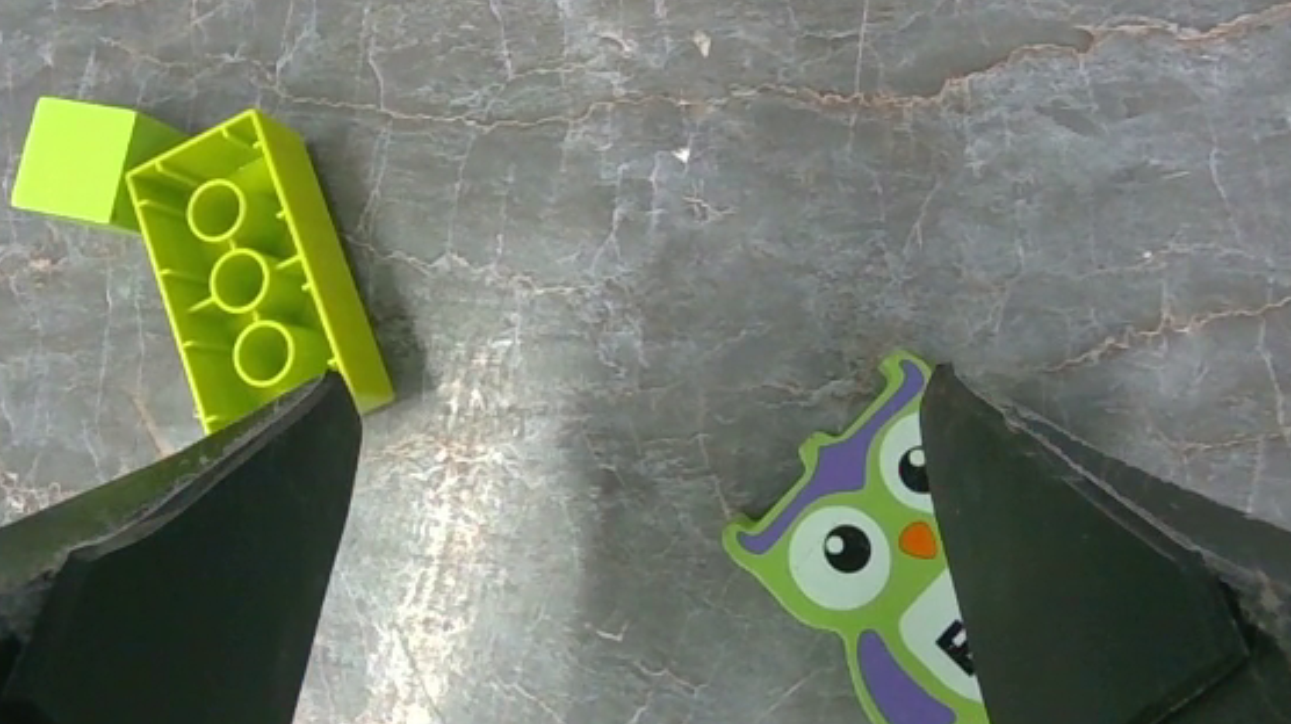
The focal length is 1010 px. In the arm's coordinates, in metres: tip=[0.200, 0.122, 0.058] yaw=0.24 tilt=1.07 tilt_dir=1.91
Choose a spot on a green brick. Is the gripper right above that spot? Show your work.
Green brick: at (96, 140)
Spot straight below the gripper: (688, 413)
Gap right in the picture ≈ -0.119 m
Gap up in the picture ≈ 0.056 m
Picture right, in the arm's axes = (cos(yaw), sin(yaw)) = (cos(0.24), sin(0.24)) = (0.971, 0.238)
Picture up, in the arm's axes = (-sin(yaw), cos(yaw)) = (-0.238, 0.971)
Move = gap right × picture right + gap up × picture up = -0.119 × (0.971, 0.238) + 0.056 × (-0.238, 0.971) = (-0.129, 0.026) m
Goal = tip + move = (0.200, 0.122) + (-0.129, 0.026) = (0.071, 0.148) m
Length of the move = √((-0.129)² + 0.026²) = 0.132 m
Lined up (within 0.02 m)? 0.132 ≥ 0.02, so no
